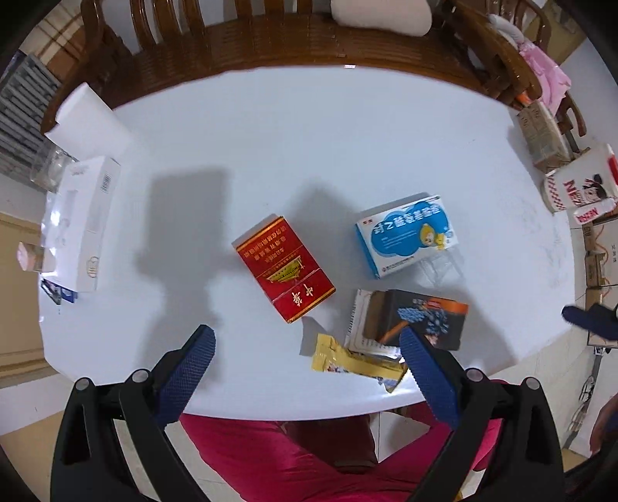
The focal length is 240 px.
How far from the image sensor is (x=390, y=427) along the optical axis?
0.712m

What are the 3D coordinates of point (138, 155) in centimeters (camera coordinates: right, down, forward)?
(-24.2, -15.0, 25.4)

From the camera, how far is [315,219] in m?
0.250

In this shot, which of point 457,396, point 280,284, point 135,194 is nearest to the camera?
point 457,396

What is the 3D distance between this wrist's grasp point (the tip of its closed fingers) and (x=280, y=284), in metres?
0.093

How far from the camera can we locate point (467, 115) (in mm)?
274

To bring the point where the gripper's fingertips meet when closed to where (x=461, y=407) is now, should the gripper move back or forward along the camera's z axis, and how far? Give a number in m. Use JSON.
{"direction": "back", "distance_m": 0.076}

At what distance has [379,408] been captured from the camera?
23.3 cm

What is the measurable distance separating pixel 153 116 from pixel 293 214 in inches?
11.25

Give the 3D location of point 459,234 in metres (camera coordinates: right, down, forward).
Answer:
(0.191, -0.031, 0.252)

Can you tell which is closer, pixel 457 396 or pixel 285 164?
pixel 457 396

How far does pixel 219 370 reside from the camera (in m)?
0.231

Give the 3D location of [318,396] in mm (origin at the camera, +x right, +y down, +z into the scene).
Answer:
(13, 152, 231)

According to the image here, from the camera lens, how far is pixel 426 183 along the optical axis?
10.15 inches

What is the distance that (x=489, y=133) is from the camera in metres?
0.272

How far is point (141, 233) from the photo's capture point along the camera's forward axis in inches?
9.57

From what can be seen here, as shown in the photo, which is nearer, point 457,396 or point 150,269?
point 457,396

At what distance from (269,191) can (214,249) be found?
0.086m

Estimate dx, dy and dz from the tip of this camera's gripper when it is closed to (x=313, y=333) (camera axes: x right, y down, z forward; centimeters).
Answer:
(0.7, 4.2, 10.7)

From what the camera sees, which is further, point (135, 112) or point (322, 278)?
point (135, 112)

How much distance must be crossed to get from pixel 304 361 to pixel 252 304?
0.082 meters

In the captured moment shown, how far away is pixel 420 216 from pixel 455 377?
0.199 m

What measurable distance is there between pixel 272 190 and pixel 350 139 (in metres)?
0.116

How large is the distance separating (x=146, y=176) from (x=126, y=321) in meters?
0.192

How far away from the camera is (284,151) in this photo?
257mm

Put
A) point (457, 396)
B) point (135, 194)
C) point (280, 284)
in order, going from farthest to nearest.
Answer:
point (135, 194) → point (280, 284) → point (457, 396)

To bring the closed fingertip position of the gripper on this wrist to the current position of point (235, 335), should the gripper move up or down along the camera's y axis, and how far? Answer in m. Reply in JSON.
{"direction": "down", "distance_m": 0.046}
